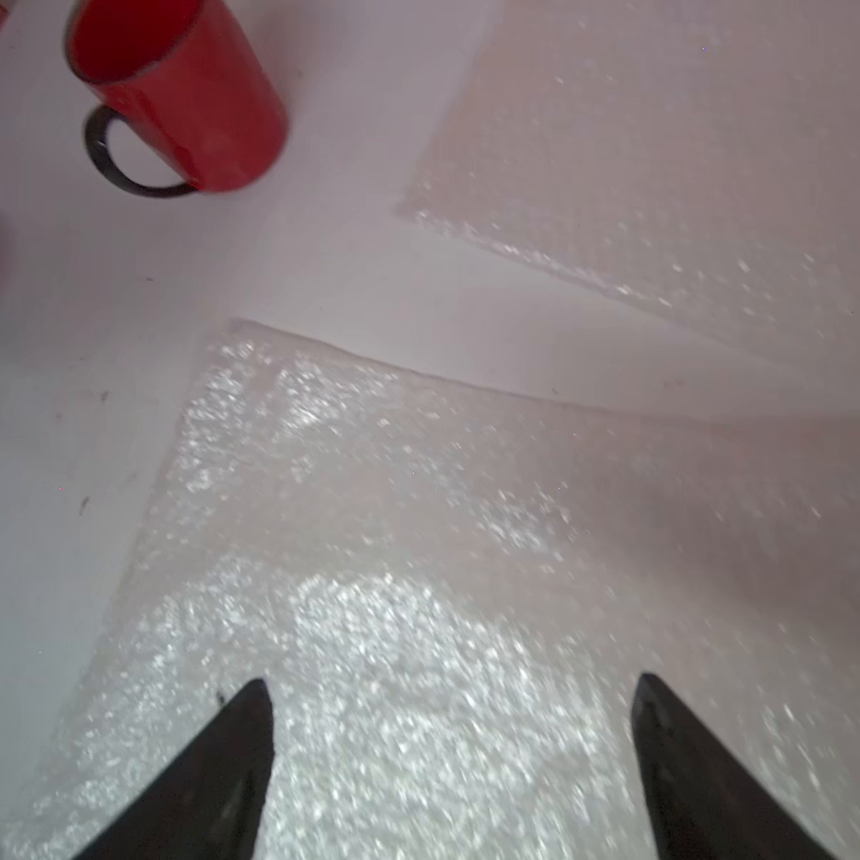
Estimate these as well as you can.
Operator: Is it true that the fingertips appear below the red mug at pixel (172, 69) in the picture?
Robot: yes
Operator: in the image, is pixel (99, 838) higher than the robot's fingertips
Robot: no
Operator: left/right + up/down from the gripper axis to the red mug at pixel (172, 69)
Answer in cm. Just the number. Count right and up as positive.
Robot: [-15.6, 13.3]
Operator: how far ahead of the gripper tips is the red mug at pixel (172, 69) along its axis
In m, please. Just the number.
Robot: 0.243
